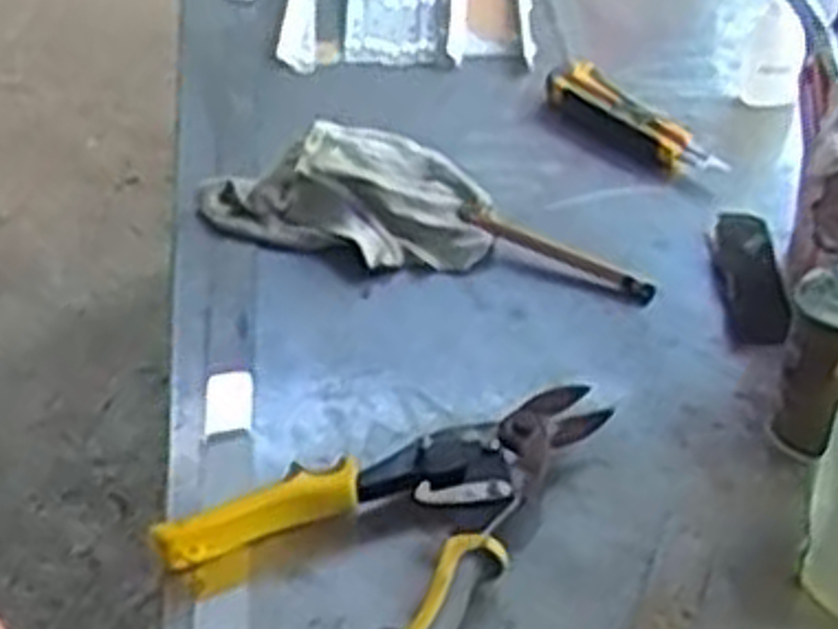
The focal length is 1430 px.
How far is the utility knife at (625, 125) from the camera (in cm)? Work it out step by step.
Edges: (556, 69), (718, 172)
Actual span parallel to the image plane ≈ 13.3 cm
Span in the image = √((718 − 556)² + (172 − 69)²) = 192 px
Distance from the camera = focal length × actual span ÷ span in the image = 1430 × 13.3 ÷ 192 = 99.1 cm
